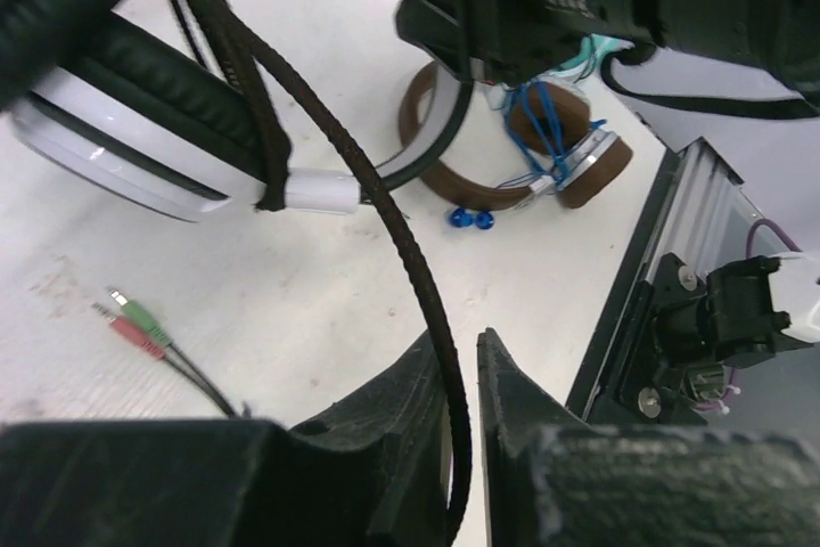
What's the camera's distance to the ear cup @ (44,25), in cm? 13 centimetres
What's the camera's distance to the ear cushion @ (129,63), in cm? 15 centimetres
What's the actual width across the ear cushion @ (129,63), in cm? 2 centimetres
